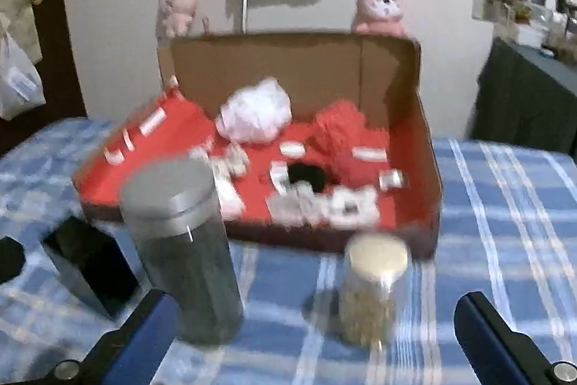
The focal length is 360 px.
Q1. How wide must the gripper open to fit around the small jar?
A1. About 3.1 cm, judging by the image.

Q2. Give me the depth of the small jar.
A2. Depth: 20.0 cm.

